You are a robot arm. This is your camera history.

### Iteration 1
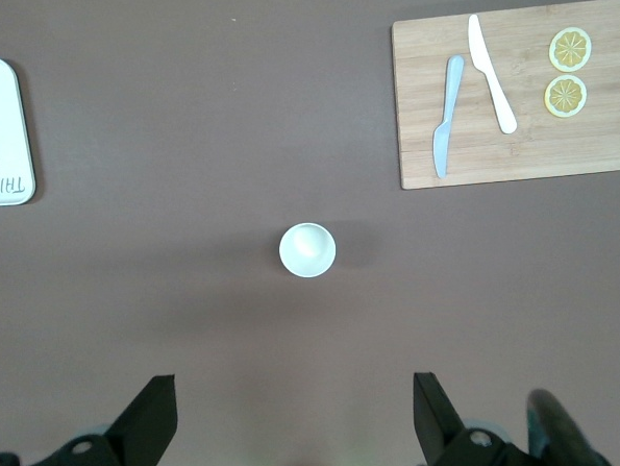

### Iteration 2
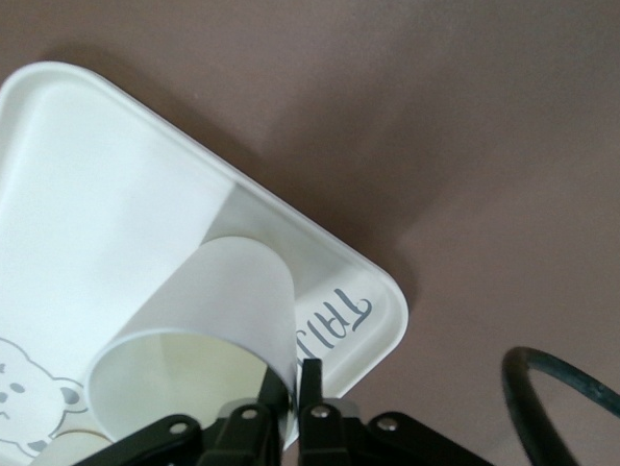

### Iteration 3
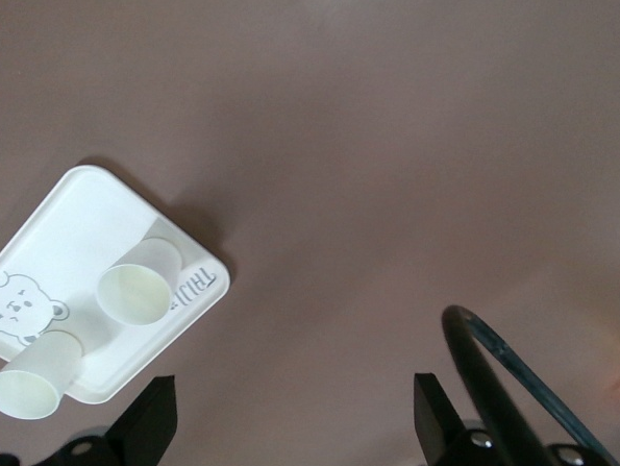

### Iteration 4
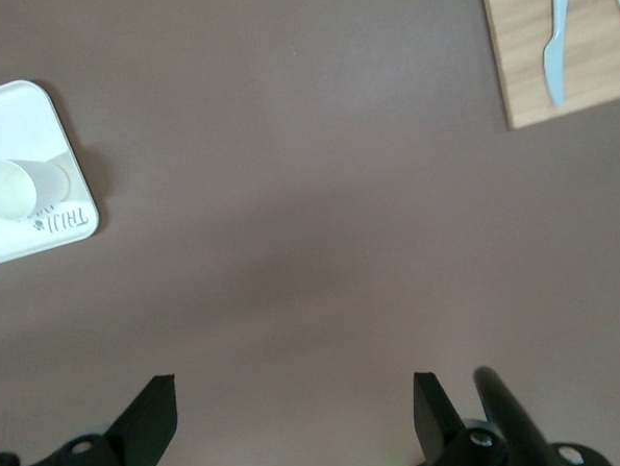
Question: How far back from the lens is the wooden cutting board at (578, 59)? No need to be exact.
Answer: around 19 inches

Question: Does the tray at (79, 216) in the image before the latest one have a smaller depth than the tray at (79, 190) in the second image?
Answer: no

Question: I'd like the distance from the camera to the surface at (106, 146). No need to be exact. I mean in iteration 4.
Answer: around 22 inches

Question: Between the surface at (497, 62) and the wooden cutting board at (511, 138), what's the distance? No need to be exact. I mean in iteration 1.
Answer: around 4 inches

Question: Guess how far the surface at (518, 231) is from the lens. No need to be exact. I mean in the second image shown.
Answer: around 8 inches

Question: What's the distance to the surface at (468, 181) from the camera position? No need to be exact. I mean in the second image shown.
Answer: around 7 inches

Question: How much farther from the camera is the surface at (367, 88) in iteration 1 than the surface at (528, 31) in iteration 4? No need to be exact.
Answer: 5 inches

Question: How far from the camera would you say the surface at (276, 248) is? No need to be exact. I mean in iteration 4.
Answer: around 23 inches

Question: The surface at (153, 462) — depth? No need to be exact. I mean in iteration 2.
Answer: around 4 inches

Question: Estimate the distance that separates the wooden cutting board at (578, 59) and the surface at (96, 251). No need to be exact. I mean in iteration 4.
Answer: around 27 inches

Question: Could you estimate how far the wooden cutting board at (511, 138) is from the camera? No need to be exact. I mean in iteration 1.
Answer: around 23 inches

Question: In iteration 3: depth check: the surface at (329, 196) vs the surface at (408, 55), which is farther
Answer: the surface at (329, 196)

